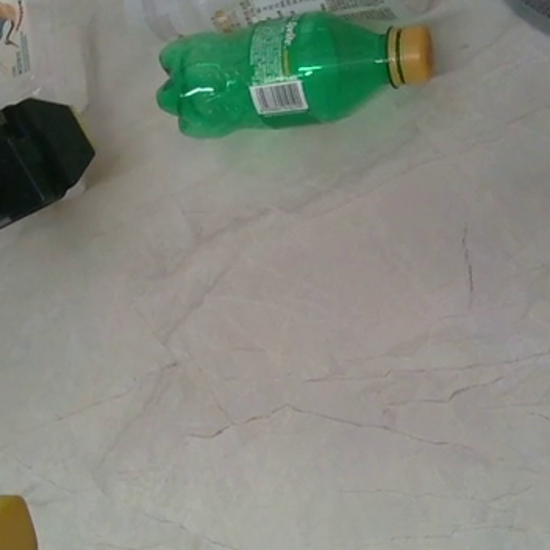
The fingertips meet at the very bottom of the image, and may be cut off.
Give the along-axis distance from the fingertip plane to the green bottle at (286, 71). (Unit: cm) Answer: Around 28 cm forward.
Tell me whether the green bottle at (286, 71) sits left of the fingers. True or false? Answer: True
